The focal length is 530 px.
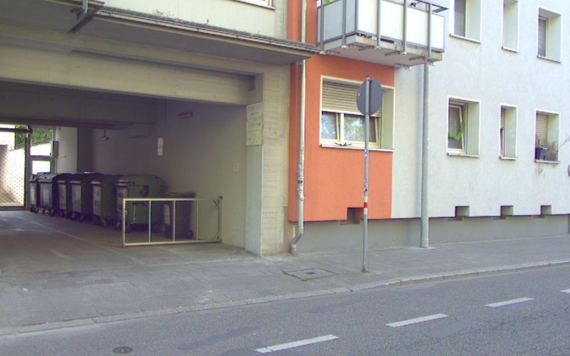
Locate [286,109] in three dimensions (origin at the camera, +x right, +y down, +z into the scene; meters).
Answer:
(0.00, -1.28, 10.44)

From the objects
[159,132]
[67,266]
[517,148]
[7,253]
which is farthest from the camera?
[517,148]

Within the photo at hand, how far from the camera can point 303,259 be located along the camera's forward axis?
9.66 m

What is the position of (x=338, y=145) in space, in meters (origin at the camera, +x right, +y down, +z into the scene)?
(1.04, -0.64, 11.13)

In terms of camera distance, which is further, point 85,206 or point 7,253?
point 85,206

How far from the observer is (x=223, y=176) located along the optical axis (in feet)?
37.2

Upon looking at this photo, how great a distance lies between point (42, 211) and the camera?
675 inches

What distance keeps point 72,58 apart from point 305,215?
519 centimetres

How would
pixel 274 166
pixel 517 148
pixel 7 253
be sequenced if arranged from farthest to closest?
pixel 517 148 > pixel 274 166 > pixel 7 253

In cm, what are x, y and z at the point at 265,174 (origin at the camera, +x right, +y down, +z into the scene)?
(-40, -7, 1015)

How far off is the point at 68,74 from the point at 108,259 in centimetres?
301

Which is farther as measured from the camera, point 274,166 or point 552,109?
point 552,109

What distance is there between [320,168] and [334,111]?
1.47m

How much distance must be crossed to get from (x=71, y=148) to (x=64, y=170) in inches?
53.7

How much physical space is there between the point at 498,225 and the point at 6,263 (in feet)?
40.8

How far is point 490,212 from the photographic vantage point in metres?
15.2

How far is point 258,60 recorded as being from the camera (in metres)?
10.1

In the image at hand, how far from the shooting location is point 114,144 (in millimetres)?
16386

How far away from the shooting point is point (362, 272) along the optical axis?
8928 mm

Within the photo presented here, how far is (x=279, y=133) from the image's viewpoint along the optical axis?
1036cm

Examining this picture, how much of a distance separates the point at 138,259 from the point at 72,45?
3.53m

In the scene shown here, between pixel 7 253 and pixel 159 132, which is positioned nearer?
pixel 7 253

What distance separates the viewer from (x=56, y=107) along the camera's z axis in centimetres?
1249
